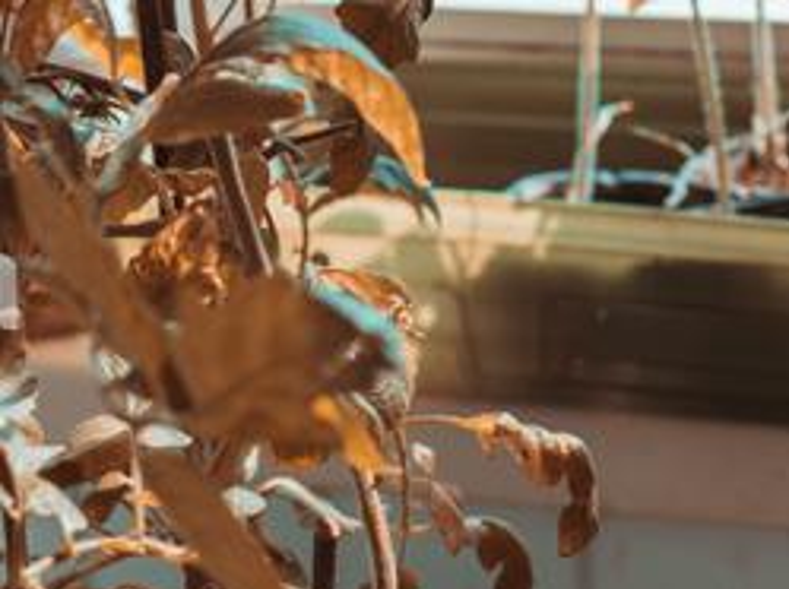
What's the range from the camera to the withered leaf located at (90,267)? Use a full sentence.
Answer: From where the picture was taken, the withered leaf located at (90,267) is about 1.146 meters away.
